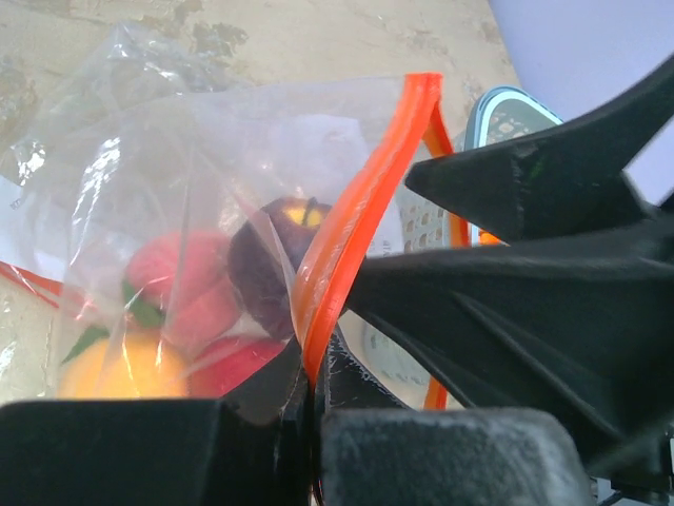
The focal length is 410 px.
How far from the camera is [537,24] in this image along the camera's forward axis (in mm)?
712

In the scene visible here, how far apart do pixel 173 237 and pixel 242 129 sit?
126 millimetres

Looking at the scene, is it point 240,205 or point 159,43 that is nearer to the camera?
point 240,205

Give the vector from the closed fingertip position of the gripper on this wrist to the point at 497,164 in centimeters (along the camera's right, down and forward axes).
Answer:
(7.6, -6.5, 3.1)

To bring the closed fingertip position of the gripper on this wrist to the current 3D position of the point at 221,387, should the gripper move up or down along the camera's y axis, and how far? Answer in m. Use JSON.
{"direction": "down", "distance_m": 0.053}

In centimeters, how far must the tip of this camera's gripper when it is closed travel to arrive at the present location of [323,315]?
5.5

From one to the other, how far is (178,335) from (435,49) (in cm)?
56.2

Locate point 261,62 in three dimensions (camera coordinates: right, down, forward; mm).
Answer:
(-89, -212, 447)

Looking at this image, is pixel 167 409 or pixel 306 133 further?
pixel 306 133

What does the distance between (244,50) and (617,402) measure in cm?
46.2

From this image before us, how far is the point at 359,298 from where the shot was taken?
117 mm

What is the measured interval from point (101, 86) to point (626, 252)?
41.0 centimetres

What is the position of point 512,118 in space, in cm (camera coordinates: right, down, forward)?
(15.6, -12.7, 37.5)

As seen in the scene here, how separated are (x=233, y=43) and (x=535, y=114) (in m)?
0.316

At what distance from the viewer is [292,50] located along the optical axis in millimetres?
473

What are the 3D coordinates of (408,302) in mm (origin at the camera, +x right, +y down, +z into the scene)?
(18, 12, 110)

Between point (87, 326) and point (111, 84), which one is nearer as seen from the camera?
point (87, 326)

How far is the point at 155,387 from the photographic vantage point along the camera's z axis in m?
0.256

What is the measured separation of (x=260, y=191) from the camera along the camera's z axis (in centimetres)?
35.5

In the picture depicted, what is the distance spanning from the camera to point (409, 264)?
0.106 meters

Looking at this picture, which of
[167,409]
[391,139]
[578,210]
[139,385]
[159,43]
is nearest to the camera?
[167,409]

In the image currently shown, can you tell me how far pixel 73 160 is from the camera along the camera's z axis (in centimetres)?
32.4

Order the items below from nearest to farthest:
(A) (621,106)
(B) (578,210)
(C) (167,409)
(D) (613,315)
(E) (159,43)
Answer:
(C) (167,409)
(D) (613,315)
(A) (621,106)
(B) (578,210)
(E) (159,43)

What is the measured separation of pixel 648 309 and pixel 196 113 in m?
0.370

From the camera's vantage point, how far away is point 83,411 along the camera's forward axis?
1.27 inches

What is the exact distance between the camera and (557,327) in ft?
0.314

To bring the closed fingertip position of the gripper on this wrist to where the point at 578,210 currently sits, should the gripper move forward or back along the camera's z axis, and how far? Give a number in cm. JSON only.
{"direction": "forward", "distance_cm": 3.0}
